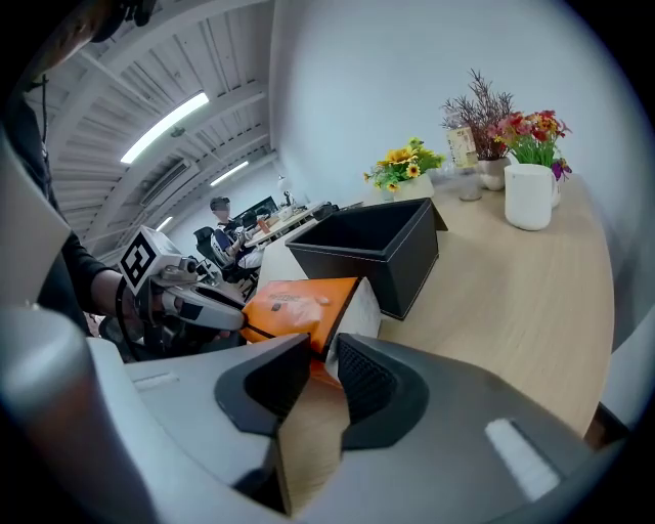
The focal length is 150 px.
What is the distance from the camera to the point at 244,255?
1786 millimetres

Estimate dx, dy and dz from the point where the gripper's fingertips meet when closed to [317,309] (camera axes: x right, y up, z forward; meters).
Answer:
(0.000, 0.012, 0.015)

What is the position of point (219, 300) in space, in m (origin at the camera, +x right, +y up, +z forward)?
(-0.165, -0.063, 0.205)

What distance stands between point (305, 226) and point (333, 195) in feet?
5.686

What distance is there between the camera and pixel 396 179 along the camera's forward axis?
1.226 ft

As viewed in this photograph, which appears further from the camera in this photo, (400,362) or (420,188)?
(420,188)

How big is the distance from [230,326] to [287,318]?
8.1 centimetres

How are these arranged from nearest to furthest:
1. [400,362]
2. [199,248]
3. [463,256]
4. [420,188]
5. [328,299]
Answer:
1. [400,362]
2. [328,299]
3. [463,256]
4. [420,188]
5. [199,248]

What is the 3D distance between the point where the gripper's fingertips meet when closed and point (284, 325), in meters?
0.036

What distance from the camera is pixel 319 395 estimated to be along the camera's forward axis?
0.126 m

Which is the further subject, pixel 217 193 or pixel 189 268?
pixel 217 193

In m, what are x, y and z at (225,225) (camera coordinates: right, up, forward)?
(-1.217, 0.405, 1.641)

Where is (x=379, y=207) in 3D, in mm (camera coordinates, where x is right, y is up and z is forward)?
(82, 82, 229)

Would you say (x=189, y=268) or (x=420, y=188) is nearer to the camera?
(x=189, y=268)

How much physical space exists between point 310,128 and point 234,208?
141.93 inches

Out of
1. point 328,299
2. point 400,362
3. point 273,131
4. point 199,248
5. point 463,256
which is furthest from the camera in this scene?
point 273,131

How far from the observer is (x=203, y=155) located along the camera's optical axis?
2.668m

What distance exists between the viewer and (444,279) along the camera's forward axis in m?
0.173

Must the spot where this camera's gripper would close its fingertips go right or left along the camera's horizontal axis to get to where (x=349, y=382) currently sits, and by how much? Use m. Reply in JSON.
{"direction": "right", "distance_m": 0.023}

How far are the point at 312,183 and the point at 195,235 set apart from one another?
2.166 meters

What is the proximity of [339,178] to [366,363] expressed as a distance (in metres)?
2.067

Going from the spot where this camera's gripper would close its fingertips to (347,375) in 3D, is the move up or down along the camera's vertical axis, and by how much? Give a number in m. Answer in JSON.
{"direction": "down", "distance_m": 0.029}

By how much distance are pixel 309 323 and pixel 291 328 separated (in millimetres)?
18

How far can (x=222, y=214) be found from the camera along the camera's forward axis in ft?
5.165

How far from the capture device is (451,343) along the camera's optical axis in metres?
0.110

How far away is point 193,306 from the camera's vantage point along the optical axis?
141 millimetres

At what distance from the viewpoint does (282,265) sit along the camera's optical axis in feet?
1.574
